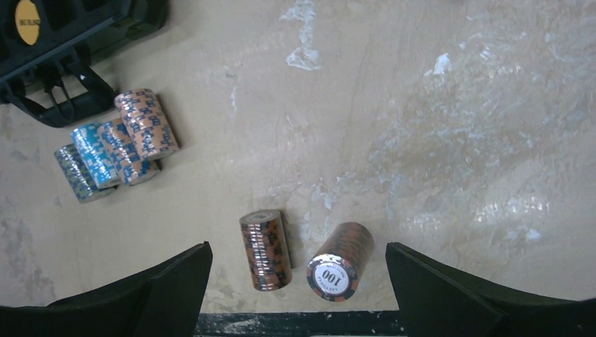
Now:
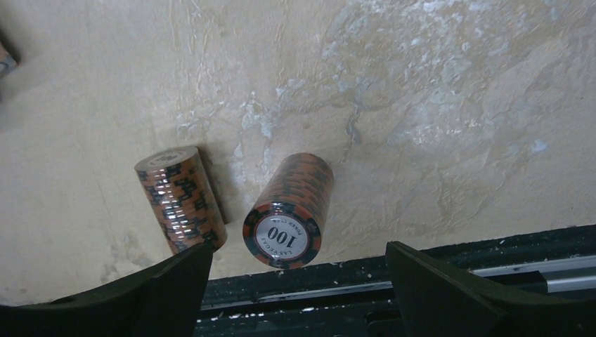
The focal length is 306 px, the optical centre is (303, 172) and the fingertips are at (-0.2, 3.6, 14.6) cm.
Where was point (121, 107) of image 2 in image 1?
[234, 180]
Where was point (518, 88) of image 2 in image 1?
[510, 190]
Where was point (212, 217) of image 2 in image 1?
[284, 262]
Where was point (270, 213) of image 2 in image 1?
[325, 260]
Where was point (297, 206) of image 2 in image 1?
[343, 258]
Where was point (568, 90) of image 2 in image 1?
[549, 194]
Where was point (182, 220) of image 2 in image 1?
[264, 260]
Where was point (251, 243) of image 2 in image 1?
[311, 279]
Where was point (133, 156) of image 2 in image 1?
[235, 212]
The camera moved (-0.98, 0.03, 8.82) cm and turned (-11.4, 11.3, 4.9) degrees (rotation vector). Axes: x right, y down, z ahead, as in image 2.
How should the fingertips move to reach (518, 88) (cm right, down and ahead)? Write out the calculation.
Match in image 1: (510, 190)
Lens distortion: small
Without the rotation = (510, 190) rotated by (11.4, -11.3, -4.9) degrees = (432, 116)
Disparity in x = 432 - 518 = -86 px
Pixels from centre = 432 - 303 = 129 px
Depth = (focal length * move right - pixels from centre * move ahead) / disparity = (306 * (-0.98) - 129 * 8.82) / (-86) = (-299.88 - 1137.78) / (-86) = -1437.66 / (-86) = 16.7 cm
Right of the camera ~ 11.9 cm
Down from the camera ~ -4.7 cm
From the fingertips = (right, down, depth) - fingertips = (11.9, -4.7, 16.7) - (-0.2, 3.6, 14.6) = (12.1, -8.3, 2.1) cm
Between the fingers? no
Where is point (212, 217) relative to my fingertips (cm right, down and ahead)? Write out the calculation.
Match in image 1: (284, 262)
Lens distortion: small
Without the rotation = (284, 262) rotated by (11.4, -11.3, -4.9) degrees = (229, 204)
Disparity in x = 229 - 212 = 17 px
Pixels from centre = 229 - 303 = -74 px
Depth = (focal length * move right - pixels from centre * move ahead) / disparity = (306 * (-0.98) - (-74) * 8.82) / 17 = (-299.88 - (-652.68)) / 17 = 352.8 / 17 = 20.8 cm
Right of the camera = (x - centre x) * depth / focal length = (212 - 303) * 20.8 / 306 = -6.2 cm
Down from the camera = (y - centre y) * depth / focal length = (217 - 172) * 20.8 / 306 = 3.1 cm
From the fingertips = (right, down, depth) - fingertips = (-6.2, 3.1, 20.8) - (-0.2, 3.6, 14.6) = (-6.0, -0.5, 6.2) cm
Between the fingers? no
